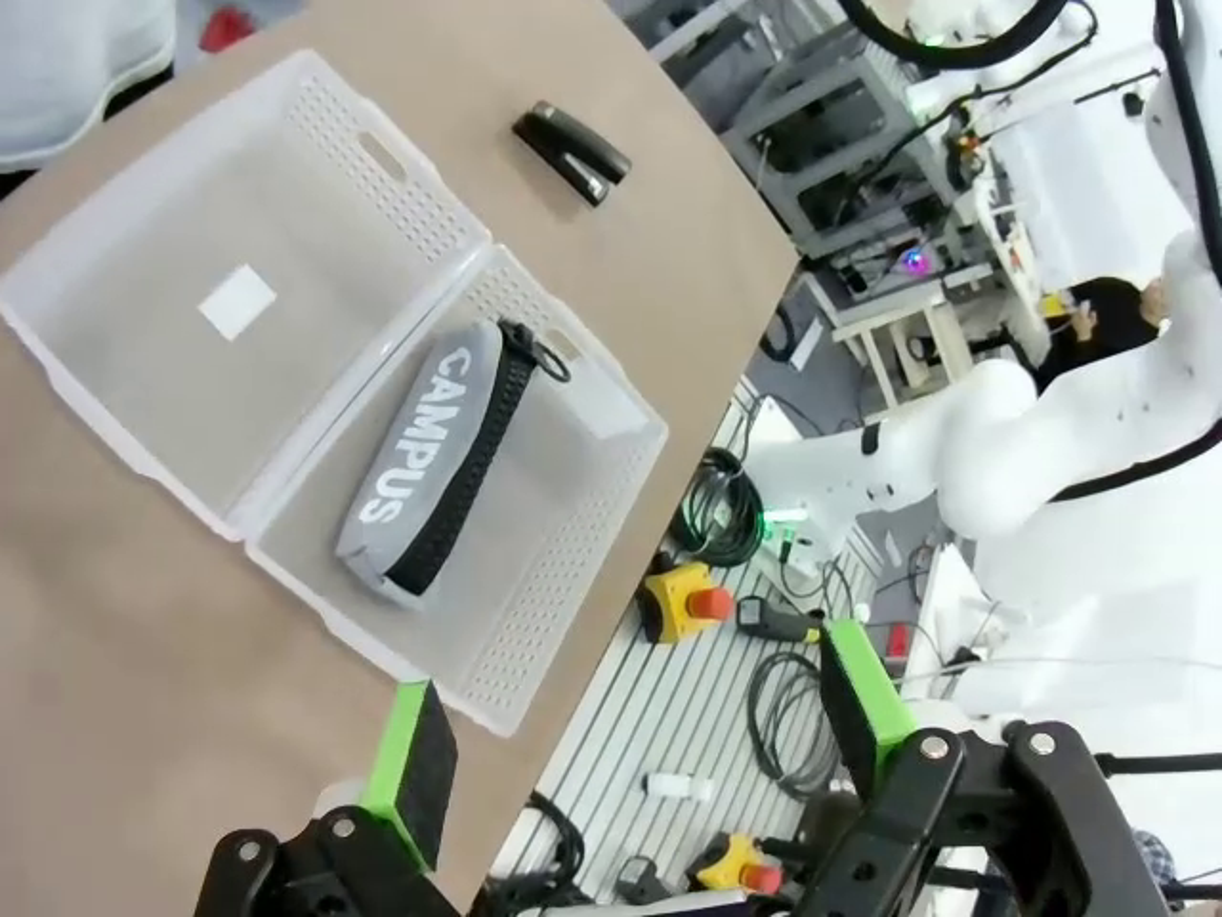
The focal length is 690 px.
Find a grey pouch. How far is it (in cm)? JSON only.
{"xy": [417, 495], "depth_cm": 42.6}
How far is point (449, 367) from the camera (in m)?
0.496
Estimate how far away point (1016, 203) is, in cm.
192.8
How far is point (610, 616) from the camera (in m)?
0.598
